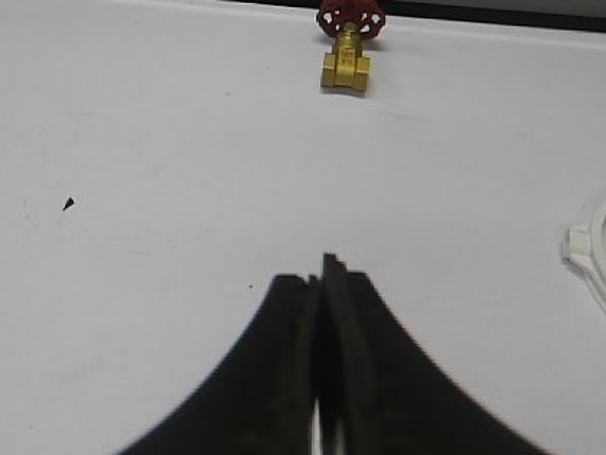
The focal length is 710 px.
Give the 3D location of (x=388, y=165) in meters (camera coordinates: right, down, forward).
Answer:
(0.057, -0.041, 0.465)

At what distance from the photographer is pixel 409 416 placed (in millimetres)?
78

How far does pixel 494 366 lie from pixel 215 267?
6.29 inches

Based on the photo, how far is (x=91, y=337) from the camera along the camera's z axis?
374mm

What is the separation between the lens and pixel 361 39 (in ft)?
1.76

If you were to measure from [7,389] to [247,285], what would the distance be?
12.8 centimetres

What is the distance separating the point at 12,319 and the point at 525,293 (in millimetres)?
279

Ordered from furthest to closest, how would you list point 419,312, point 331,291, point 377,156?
1. point 377,156
2. point 419,312
3. point 331,291

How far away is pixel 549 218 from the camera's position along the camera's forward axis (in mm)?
446

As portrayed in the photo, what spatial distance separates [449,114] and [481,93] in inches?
1.50

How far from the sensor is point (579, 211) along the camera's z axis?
45.1 centimetres

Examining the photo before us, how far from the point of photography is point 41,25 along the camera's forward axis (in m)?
0.53

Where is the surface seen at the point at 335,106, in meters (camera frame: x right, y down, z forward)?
(0.023, -0.086, 0.499)

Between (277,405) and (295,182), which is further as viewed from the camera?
(295,182)

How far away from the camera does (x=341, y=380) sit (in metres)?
0.10

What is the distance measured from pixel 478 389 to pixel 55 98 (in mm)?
329

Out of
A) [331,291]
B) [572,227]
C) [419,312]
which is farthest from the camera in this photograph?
[572,227]

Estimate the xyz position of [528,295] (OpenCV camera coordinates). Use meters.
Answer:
(0.129, 0.038, 0.408)

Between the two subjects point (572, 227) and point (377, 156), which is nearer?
point (572, 227)

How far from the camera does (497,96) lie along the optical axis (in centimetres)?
51.7

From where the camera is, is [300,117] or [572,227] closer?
[572,227]

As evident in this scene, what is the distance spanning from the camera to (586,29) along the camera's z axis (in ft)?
1.90

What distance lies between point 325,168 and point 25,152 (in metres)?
0.19
